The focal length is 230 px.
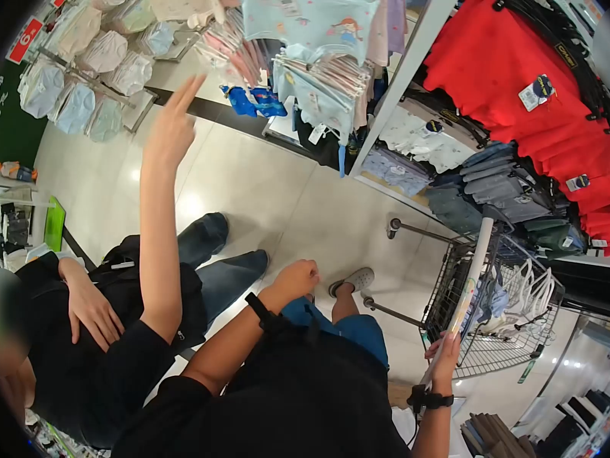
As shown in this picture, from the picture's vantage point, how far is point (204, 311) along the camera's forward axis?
1.942 ft

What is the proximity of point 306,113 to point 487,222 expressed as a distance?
61.9 cm

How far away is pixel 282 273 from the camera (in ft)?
1.583

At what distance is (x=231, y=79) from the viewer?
2.363 ft

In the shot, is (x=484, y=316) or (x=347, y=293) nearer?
(x=484, y=316)

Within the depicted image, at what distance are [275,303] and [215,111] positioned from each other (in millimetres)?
1454

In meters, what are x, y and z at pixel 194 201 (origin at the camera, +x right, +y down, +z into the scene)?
(-0.759, -0.186, 1.471)

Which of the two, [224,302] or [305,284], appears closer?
[305,284]

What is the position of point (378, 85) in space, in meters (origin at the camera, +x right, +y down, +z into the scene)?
(0.264, -0.530, 0.718)

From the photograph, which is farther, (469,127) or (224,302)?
(224,302)

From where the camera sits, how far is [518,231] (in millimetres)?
815

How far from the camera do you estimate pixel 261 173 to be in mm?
1401

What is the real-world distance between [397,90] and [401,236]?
101.7cm

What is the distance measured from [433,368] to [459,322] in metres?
0.116

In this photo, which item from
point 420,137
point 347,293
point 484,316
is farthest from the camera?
point 347,293

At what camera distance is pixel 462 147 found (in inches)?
21.27

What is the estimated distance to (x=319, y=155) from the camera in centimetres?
109.7

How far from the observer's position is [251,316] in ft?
1.281

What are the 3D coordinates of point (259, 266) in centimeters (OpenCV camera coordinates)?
(-23.1, 18.8, 117.1)

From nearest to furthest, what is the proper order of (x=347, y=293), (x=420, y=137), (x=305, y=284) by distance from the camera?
(x=305, y=284), (x=420, y=137), (x=347, y=293)

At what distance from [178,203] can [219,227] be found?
1.688ft

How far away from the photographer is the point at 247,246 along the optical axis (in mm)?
1395

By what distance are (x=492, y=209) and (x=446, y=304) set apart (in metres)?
0.472
